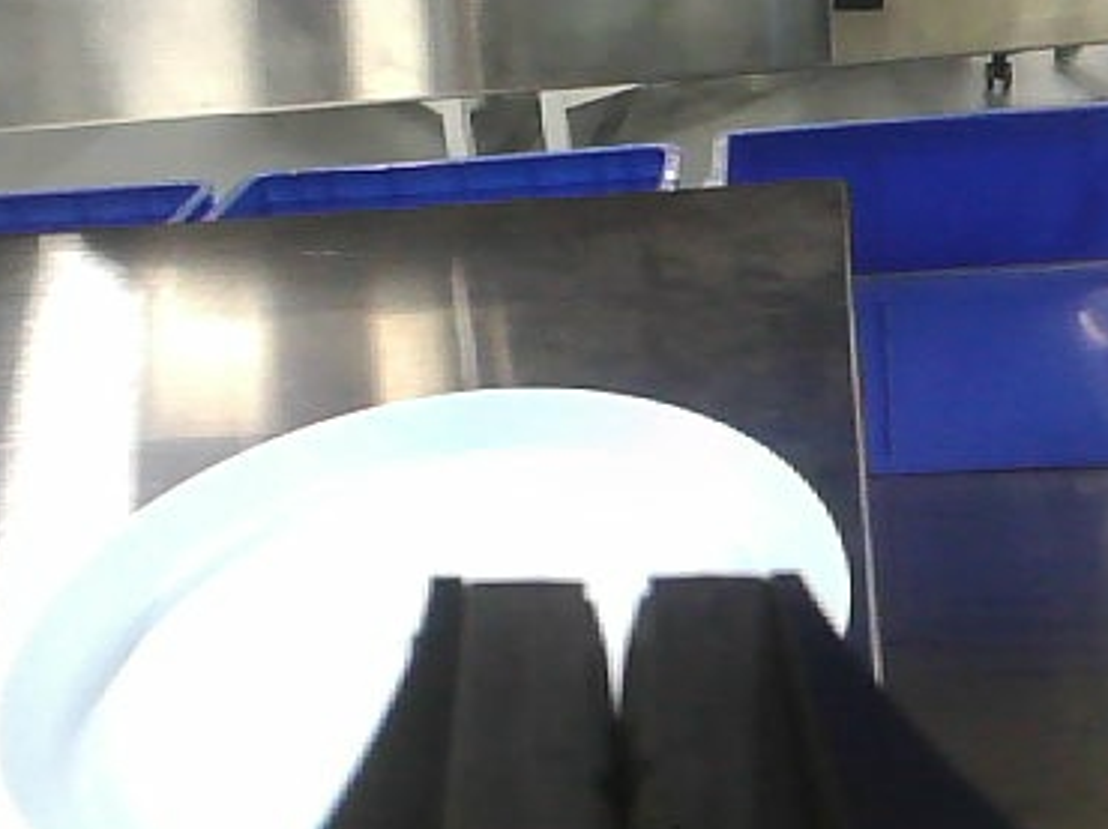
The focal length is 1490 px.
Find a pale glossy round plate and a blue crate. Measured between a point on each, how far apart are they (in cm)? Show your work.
Pale glossy round plate: pixel (199, 689), depth ≈ 34.7 cm
Blue crate: pixel (1097, 282), depth ≈ 105.3 cm
Gap in the image plane ≈ 44.7 cm
Depth gap = 105.3 - 34.7 = 70.6 cm
Straight-line distance = sqrt(gap in the image plane^2 + depth gap^2) = sqrt(44.7^2 + 70.6^2) = 83.6 cm
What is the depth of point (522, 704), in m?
0.098
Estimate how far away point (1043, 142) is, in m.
1.251
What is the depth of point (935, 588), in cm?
102.6
